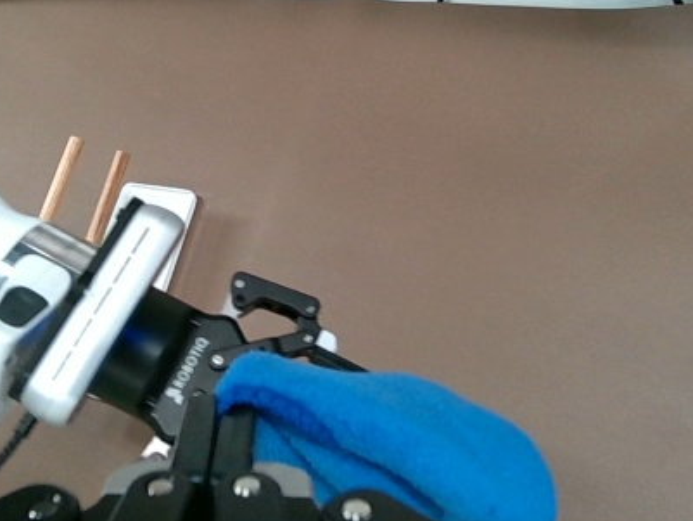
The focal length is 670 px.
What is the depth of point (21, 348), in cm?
32.2
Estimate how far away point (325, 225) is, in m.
0.683
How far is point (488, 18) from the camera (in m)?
0.700
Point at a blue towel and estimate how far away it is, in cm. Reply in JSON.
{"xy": [396, 435], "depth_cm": 14.7}
